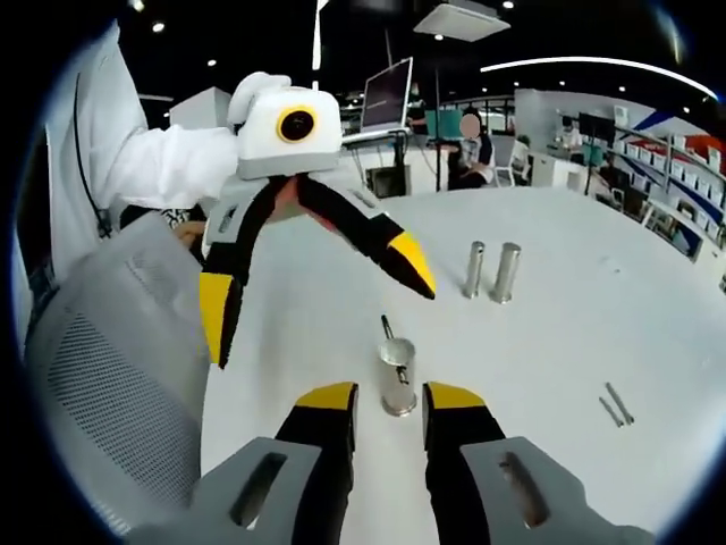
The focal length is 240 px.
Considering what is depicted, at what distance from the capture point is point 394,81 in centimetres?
57.7

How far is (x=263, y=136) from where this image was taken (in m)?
0.122

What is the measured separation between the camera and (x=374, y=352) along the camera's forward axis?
20.1 cm

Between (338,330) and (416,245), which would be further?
(338,330)

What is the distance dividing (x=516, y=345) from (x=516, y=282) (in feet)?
0.346

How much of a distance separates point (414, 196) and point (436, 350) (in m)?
0.480

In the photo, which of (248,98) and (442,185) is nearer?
(248,98)

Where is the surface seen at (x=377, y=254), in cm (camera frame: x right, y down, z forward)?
(0.0, -1.6, 16.7)

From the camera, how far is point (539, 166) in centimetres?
251.2

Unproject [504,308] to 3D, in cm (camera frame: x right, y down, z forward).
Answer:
(13.4, 3.2, 23.0)

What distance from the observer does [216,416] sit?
14.4cm

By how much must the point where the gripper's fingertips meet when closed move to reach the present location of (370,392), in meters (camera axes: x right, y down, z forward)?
(-0.009, 0.025, 0.043)

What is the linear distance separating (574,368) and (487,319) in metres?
0.105

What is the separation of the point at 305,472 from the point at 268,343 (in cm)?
19.1

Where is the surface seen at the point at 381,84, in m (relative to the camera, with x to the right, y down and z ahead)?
(0.014, -0.679, 0.648)

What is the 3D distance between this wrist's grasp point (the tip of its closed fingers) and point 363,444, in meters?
0.052

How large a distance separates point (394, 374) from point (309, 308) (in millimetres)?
163

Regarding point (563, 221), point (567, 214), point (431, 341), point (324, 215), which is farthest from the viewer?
point (567, 214)

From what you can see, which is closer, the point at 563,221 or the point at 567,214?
the point at 563,221

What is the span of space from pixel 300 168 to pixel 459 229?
1.047 ft

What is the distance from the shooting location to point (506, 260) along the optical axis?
0.214 metres

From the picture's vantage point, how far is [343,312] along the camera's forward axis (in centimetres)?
24.8

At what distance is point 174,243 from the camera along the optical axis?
0.232 meters

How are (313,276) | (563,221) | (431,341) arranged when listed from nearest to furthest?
(431,341)
(313,276)
(563,221)

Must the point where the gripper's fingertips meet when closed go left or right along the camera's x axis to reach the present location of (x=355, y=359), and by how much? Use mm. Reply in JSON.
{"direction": "left", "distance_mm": 23}

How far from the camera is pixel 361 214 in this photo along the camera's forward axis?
0.166 meters

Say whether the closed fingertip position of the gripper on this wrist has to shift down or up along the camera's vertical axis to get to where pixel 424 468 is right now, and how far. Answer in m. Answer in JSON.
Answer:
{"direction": "down", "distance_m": 0.058}
